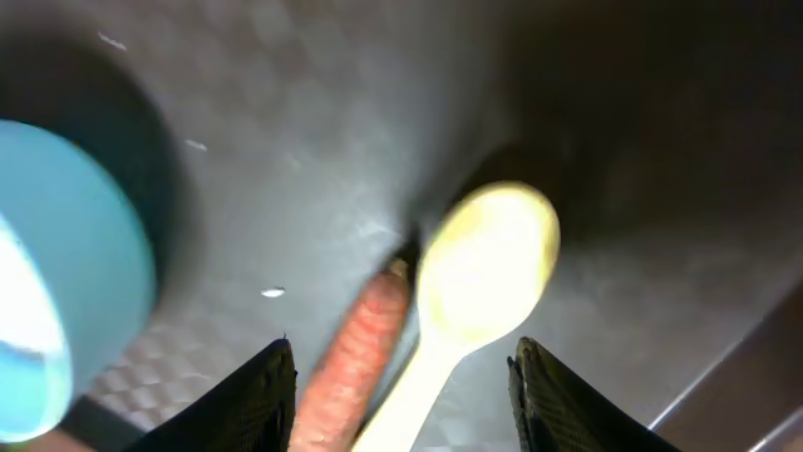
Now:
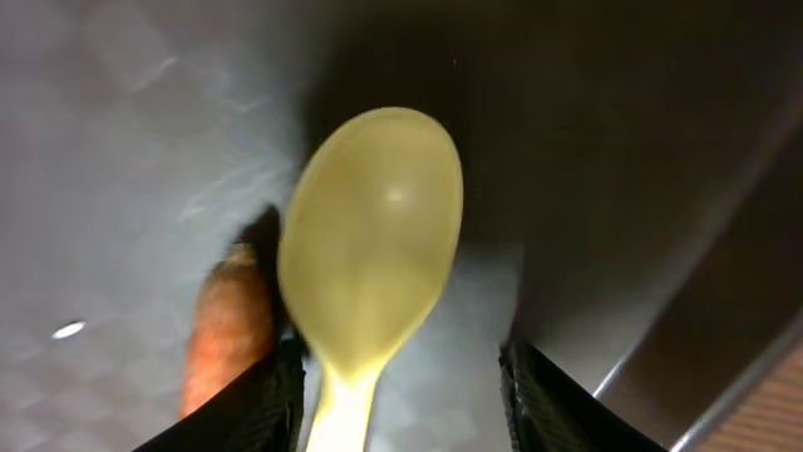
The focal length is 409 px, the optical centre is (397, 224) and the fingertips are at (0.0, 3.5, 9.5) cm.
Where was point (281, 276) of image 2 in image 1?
[418, 285]
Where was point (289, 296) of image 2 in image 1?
[420, 299]
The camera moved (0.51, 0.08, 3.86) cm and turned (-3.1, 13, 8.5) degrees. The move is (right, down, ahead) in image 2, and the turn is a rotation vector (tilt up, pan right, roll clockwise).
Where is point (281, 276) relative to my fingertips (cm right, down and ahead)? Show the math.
Same point in image 1: (418, 285)
Lens distortion: small
Without the rotation = (418, 285) rotated by (3.1, -13, -8.5) degrees = (332, 266)
Parallax in x = 332 - 281 = 51 px
Pixels from centre = 332 - 397 = -65 px
Depth = (focal length * move right - pixels from centre * move ahead) / parallax = (409 * 0.51 - (-65) * 3.86) / 51 = (208.59 - (-250.9)) / 51 = 459.49 / 51 = 9.0 cm
Right of the camera = (x - centre x) * depth / focal length = (281 - 397) * 9.0 / 409 = -2.6 cm
Down from the camera = (y - centre y) * depth / focal length = (276 - 224) * 9.0 / 409 = 1.1 cm
From the fingertips = (right, down, depth) - fingertips = (-2.6, 1.1, 9.0) - (0.0, 3.5, 9.5) = (-2.6, -2.4, -0.5) cm
Would closing now pinch that exact spot? no
